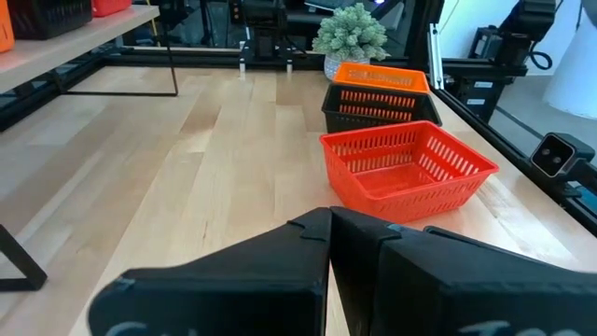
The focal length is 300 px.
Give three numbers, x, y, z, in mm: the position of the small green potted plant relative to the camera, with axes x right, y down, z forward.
[90, -238, 542]
